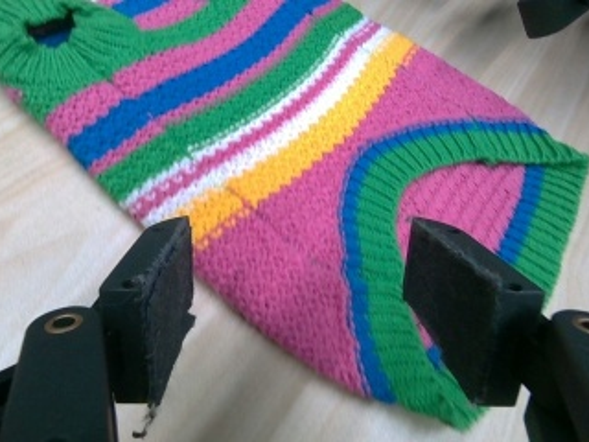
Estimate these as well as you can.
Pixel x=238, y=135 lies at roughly 16.0 cm from the camera.
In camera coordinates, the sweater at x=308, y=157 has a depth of 16.2 cm.
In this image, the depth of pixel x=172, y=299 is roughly 8.1 cm.
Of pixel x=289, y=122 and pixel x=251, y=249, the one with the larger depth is pixel x=289, y=122.
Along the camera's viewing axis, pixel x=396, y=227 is 15.6 cm out.
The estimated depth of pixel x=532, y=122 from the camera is 19.7 cm.
